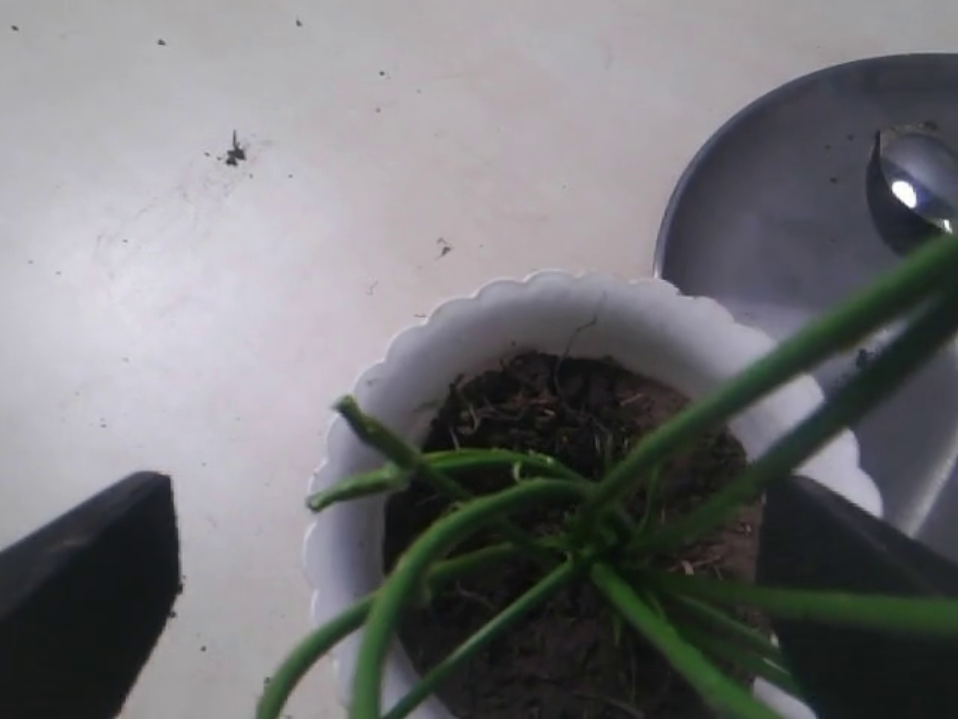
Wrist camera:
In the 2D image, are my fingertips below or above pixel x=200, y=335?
In the 2D image, the fingertips are below pixel x=200, y=335.
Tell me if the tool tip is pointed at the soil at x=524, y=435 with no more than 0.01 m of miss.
no
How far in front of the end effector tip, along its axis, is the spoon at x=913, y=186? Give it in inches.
Around 7.4 in to go.
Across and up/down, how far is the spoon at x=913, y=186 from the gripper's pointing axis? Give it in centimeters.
Move 17.2 cm to the right and 2.4 cm up.
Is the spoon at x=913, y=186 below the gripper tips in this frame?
No.
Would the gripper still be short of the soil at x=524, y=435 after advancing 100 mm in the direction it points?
no
